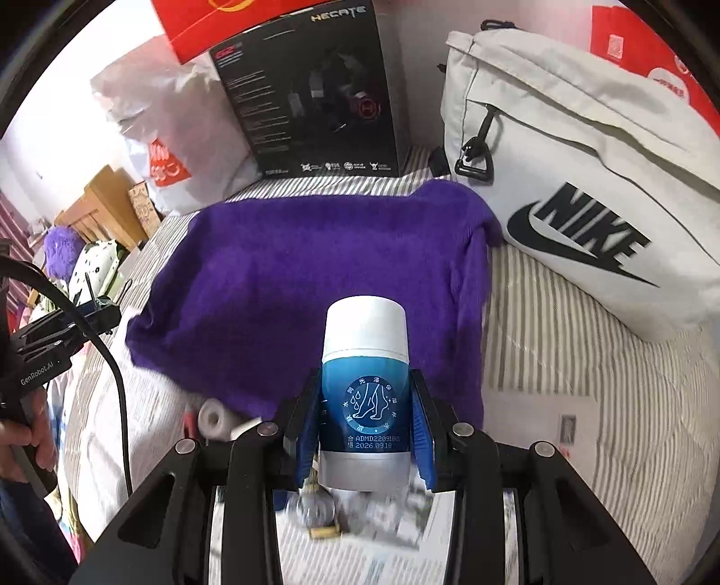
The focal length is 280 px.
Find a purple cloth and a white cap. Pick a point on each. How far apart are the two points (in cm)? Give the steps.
Purple cloth: at (231, 321), depth ~ 24.4 cm
White cap: at (363, 326), depth ~ 10.3 cm
Offset across the image ~ 12.9 cm
Depth offset = 24.4 - 10.3 = 14.1 cm
Distance = sqrt(offset across the image**2 + depth offset**2) = sqrt(12.9**2 + 14.1**2) = 19.1 cm
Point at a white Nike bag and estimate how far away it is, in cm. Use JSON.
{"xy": [576, 190], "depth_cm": 14.4}
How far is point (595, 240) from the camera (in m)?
0.152
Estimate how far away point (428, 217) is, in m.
0.238
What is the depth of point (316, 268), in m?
0.258
